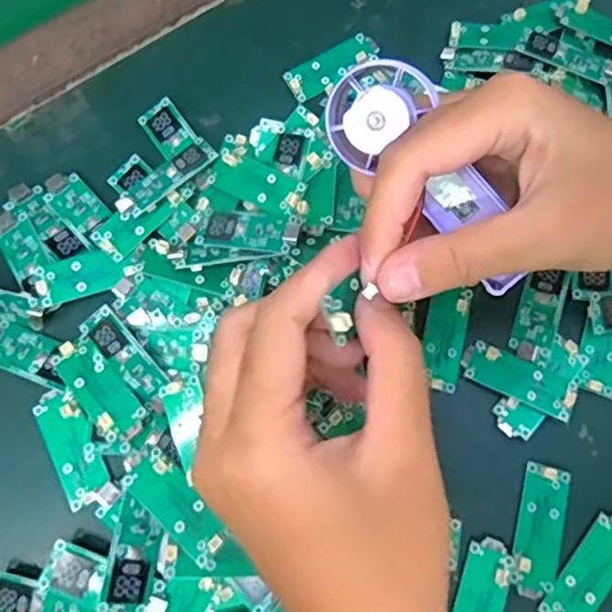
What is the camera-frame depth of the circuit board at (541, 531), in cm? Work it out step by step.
Edges: (549, 466), (528, 598)
Real size parallel to the image plane ≈ 5.7 cm
Size in the image = √((549 - 528)² + (598 - 466)²) = 134 px
Focal length ≈ 630 px
Depth = focal length · real size / size in the image = 630 · 5.7 / 134 = 26.8 cm
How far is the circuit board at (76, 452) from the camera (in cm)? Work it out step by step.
Edges: (49, 392), (101, 515)
Real size parallel to the image plane ≈ 5.8 cm
Size in the image = √((101 - 49)² + (515 - 392)²) = 134 px
Depth = focal length · real size / size in the image = 630 · 5.8 / 134 = 27.3 cm
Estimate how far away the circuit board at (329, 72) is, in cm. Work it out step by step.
Edges: (290, 92), (377, 46)
Real size parallel to the image plane ≈ 5.1 cm
Size in the image = √((377 - 290)² + (92 - 46)²) = 98 px
Depth = focal length · real size / size in the image = 630 · 5.1 / 98 = 32.8 cm
